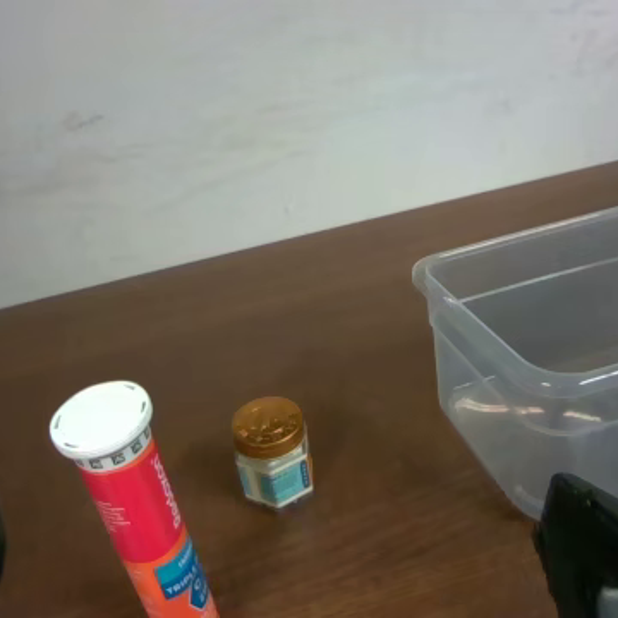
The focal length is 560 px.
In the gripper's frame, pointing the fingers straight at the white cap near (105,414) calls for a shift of 5.4 centimeters left and 3.6 centimeters down.
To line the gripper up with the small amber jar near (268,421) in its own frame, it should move 0.4 centimeters left and 11.0 centimeters down.
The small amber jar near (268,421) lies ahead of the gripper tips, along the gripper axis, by 16.7 centimeters.
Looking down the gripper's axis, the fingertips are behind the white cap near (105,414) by 7.4 centimeters.
